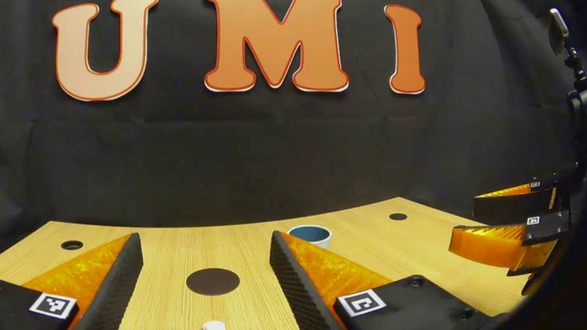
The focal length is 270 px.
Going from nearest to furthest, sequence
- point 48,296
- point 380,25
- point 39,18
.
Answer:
point 48,296, point 39,18, point 380,25

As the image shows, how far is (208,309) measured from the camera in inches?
14.00

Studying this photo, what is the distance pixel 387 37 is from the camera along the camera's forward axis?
29.62 inches

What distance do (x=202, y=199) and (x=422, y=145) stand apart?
2.520 feet

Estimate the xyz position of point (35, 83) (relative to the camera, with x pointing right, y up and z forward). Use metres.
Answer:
(-0.664, 0.228, 0.405)

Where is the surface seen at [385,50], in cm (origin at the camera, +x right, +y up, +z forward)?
(33.5, 39.6, 75.6)

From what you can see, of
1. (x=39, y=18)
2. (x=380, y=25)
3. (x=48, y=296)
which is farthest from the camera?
(x=380, y=25)

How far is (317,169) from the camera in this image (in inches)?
30.61

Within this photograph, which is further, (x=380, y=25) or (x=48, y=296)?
(x=380, y=25)

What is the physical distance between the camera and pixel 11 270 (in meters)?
0.248

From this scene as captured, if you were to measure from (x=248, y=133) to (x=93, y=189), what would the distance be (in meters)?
0.465

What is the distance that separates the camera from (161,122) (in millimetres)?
575

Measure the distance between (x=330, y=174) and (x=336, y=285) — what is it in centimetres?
70.5

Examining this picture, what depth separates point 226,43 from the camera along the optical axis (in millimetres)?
579

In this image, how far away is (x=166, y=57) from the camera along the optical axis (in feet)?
1.753

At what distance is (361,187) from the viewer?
860 millimetres

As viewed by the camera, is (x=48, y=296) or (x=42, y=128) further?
(x=42, y=128)

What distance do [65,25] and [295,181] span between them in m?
0.837

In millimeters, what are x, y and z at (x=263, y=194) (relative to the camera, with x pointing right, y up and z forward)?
(-81, -95, 738)

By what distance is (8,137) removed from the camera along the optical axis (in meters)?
0.385

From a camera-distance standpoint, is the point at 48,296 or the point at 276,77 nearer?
the point at 48,296

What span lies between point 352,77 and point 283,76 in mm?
221

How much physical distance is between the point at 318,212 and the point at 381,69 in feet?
1.774
